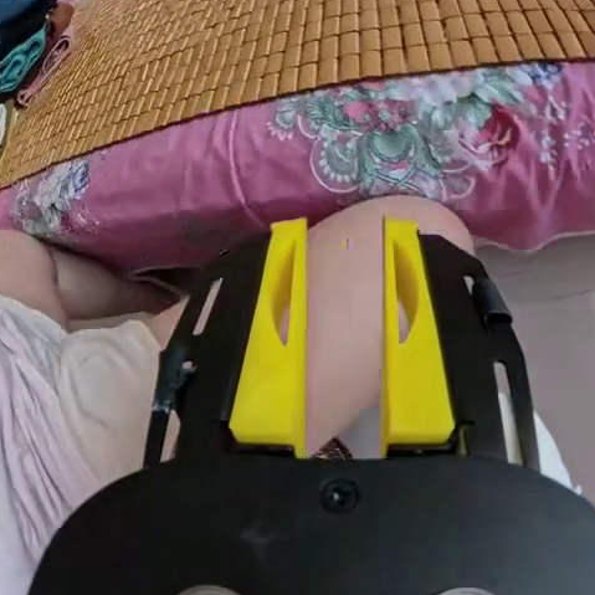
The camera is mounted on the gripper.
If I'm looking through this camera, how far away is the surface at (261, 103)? 351 mm
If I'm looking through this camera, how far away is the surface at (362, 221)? 288 mm
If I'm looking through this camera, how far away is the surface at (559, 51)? 216 mm
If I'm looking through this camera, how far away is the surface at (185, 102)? 407 mm
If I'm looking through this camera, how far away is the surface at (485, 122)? 252 mm
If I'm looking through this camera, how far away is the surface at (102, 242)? 527 mm
